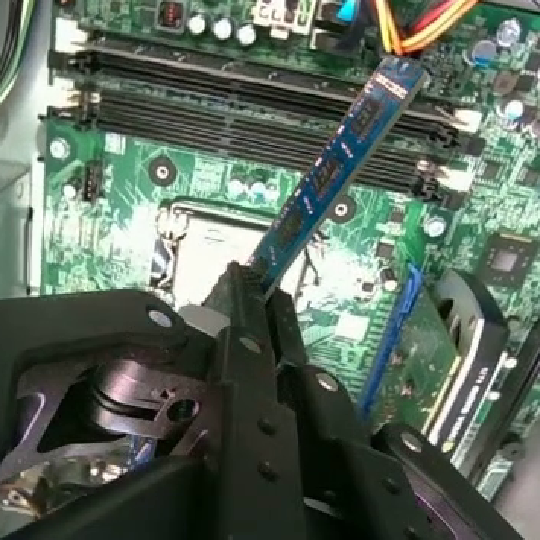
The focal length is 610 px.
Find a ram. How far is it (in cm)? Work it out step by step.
Position in the image: (336, 168)
Endpoints: (257, 270), (412, 60)
Apparent size = sqrt((412 - 257)^2 + (270 - 60)^2) = 261 px
Real size ≈ 6.4 cm
Depth = focal length * real size / apparent size = 610 * 6.4 / 261 = 15.0 cm
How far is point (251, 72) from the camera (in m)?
0.205
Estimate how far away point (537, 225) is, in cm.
24.0
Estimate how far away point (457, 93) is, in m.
0.220
